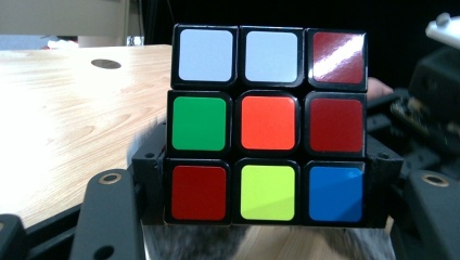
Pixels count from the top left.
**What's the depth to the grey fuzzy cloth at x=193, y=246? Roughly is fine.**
Approximately 18 cm.

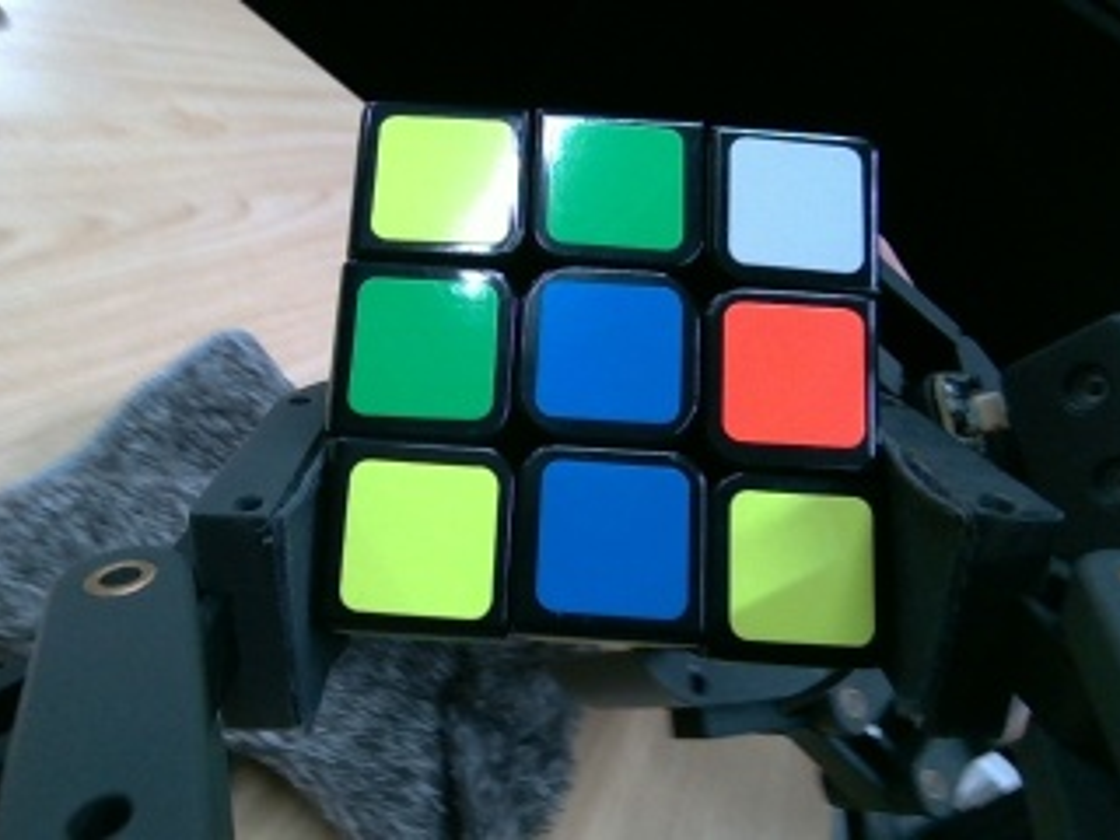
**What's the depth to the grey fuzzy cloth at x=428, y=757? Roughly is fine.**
Approximately 18 cm.

